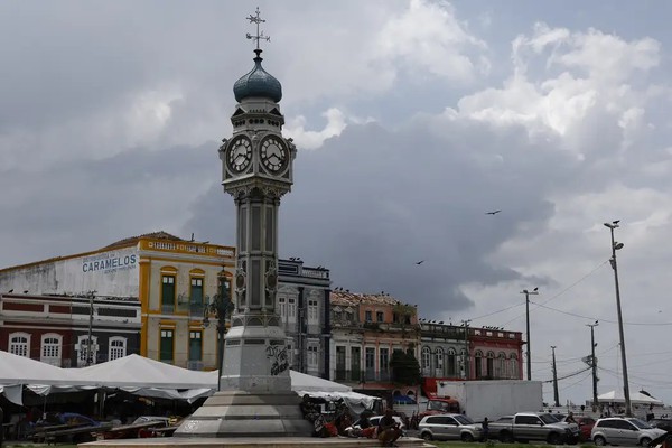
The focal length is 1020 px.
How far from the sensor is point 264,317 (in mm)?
26281

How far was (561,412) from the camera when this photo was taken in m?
54.8

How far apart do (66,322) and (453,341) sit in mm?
30216

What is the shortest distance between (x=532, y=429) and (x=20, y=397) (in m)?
19.5

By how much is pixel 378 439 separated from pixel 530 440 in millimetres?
19490

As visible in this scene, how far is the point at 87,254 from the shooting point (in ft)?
191

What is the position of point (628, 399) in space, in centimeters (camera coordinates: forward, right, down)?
(4619, 1326, 794)

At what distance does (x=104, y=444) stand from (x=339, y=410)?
7.95 meters

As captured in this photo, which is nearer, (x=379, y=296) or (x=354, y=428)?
(x=354, y=428)

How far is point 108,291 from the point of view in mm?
56281

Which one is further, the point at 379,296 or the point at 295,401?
the point at 379,296

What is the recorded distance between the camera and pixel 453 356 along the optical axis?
71125mm

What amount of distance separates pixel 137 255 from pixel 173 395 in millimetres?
16456

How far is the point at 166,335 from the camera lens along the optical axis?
2153 inches

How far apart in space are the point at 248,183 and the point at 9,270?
42.4 metres

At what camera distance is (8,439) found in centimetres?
3484

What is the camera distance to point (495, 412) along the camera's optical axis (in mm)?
48688

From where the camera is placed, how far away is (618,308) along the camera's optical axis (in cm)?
4628

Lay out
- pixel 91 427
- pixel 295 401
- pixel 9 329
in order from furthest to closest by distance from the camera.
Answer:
1. pixel 9 329
2. pixel 91 427
3. pixel 295 401

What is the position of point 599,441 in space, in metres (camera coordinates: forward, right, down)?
(39.16, 10.12, 8.36)

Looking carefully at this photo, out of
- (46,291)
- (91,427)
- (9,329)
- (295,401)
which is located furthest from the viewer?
(46,291)

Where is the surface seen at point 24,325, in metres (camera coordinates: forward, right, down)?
(49.12, -15.02, 4.88)

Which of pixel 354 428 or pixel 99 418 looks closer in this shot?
pixel 354 428
